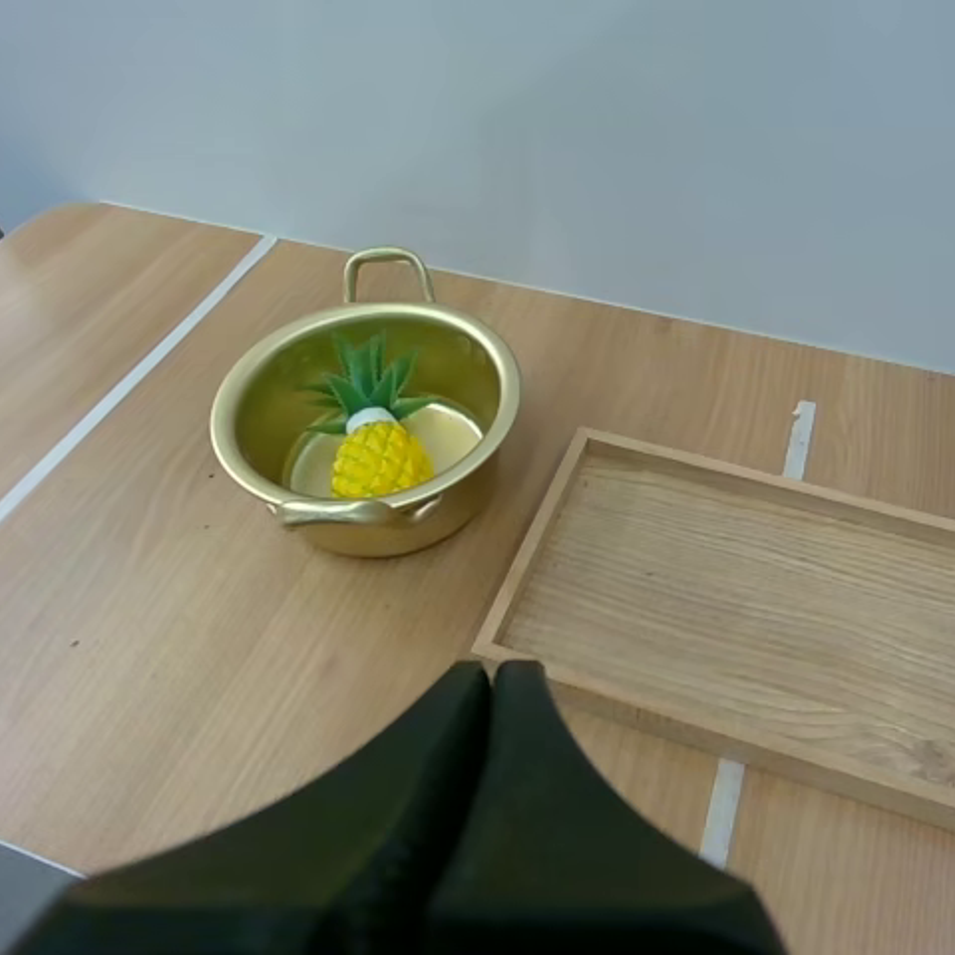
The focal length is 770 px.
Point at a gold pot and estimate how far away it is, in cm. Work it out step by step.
Position in the image: (261, 416)
Edges: (285, 326), (472, 514)
Apparent size = sqrt((472 - 285)**2 + (514 - 326)**2) = 265 px
True size ~ 16.0 cm
Depth = focal length * true size / apparent size = 770 * 16.0 / 265 = 46.5 cm
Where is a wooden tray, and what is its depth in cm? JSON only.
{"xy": [826, 637], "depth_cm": 39.3}
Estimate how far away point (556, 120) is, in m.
0.484
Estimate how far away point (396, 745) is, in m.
0.085
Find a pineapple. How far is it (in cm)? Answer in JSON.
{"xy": [381, 458], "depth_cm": 40.9}
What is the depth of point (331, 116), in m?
0.534
